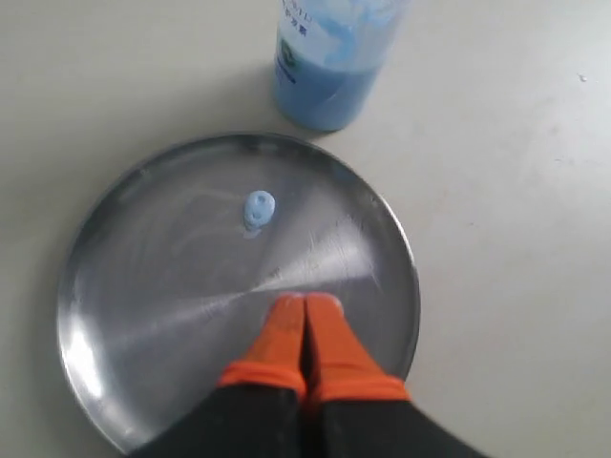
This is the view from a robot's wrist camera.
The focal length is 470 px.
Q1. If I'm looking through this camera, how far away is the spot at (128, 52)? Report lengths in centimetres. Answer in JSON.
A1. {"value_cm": 41.5}

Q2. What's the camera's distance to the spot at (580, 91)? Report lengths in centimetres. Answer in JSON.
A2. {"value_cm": 46.4}

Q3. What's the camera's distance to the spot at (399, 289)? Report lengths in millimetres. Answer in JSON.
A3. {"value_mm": 367}

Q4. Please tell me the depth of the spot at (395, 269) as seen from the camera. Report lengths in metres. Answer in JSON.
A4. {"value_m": 0.373}

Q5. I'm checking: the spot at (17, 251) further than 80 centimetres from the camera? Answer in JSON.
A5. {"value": false}

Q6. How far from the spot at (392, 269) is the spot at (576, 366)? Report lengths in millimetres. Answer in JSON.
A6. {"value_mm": 162}

